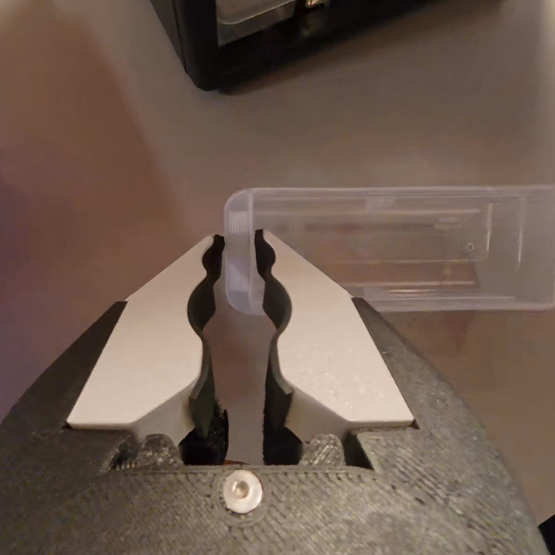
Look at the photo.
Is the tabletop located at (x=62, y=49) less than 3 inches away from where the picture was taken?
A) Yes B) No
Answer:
B
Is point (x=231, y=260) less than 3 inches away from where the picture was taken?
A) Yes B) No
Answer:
B
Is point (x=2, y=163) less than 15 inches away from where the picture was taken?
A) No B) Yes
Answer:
B
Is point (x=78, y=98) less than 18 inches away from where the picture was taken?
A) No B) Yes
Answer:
B
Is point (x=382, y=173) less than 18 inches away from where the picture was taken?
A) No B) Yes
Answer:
B
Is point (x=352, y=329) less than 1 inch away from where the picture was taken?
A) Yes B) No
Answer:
B
